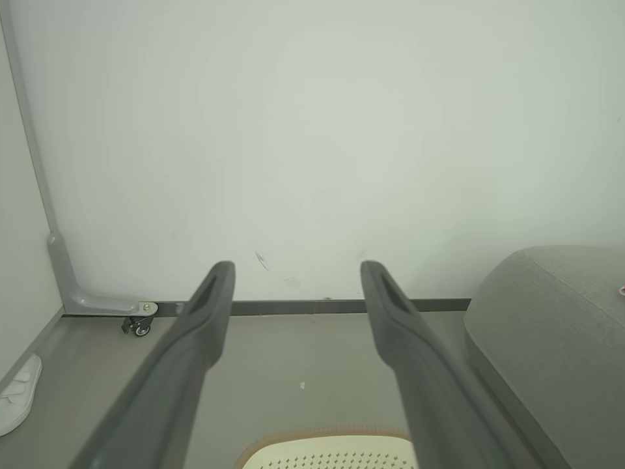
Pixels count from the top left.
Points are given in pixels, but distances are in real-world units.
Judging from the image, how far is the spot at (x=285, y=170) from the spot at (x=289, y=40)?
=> 9.9in.
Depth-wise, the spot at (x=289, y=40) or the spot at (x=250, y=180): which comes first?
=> The spot at (x=289, y=40).
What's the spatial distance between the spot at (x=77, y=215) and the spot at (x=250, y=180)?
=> 15.1in.
